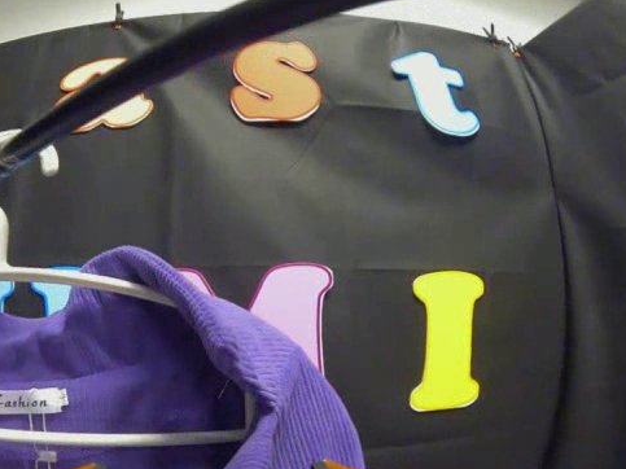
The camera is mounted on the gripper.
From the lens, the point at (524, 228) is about 90.0 centimeters away.
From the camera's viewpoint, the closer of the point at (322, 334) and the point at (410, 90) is the point at (322, 334).
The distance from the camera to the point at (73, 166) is 72.5 centimeters.
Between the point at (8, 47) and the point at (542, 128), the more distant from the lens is the point at (542, 128).
